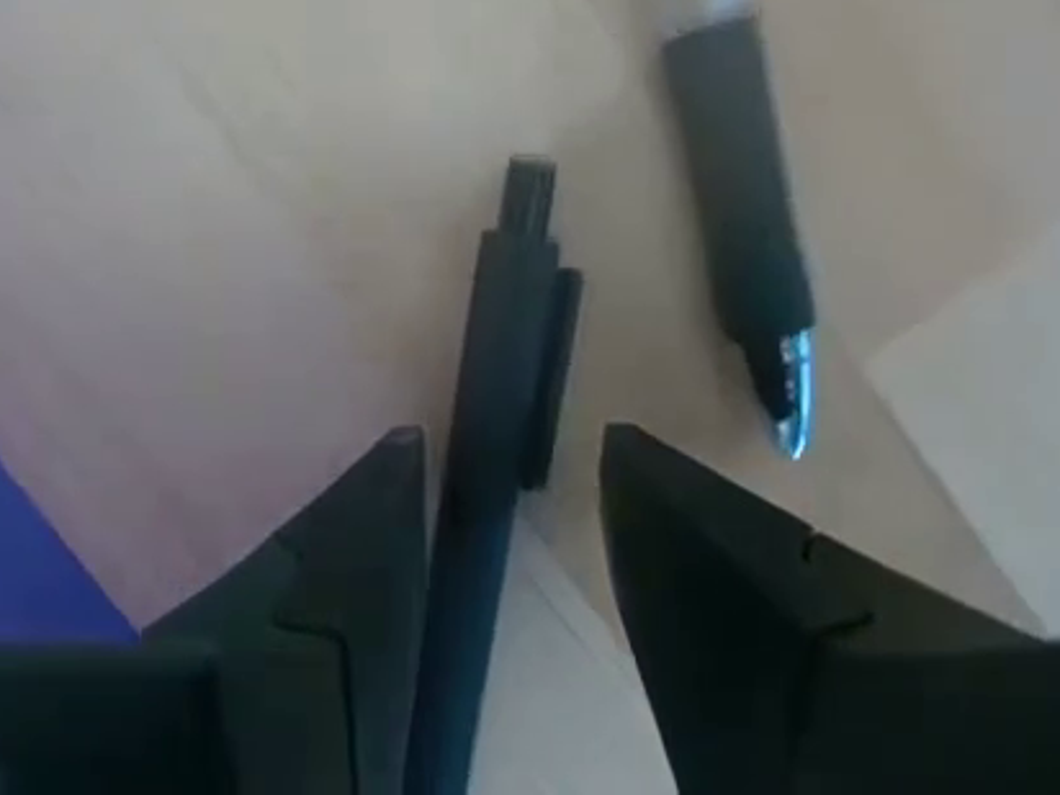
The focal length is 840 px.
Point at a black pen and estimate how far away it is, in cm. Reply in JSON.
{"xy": [492, 358], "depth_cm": 10.4}
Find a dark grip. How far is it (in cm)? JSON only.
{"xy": [734, 176], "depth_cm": 10.0}
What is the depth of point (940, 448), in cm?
10.8
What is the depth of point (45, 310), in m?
0.108
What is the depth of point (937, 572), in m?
0.110
